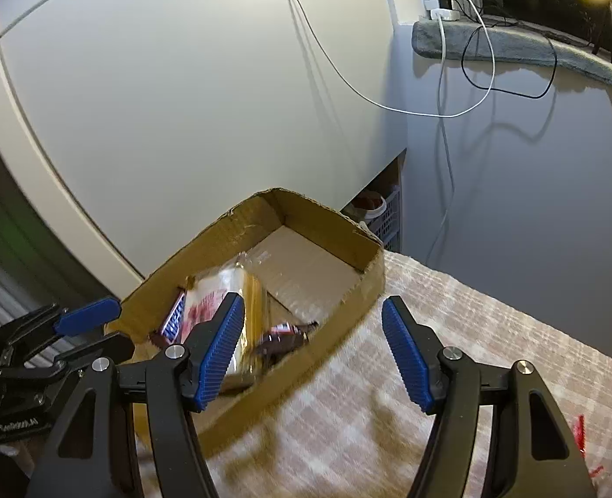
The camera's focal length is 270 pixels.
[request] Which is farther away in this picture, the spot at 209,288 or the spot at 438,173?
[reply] The spot at 438,173
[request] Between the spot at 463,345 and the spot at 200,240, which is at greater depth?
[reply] The spot at 200,240
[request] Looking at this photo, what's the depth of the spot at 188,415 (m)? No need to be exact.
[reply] 0.06 meters
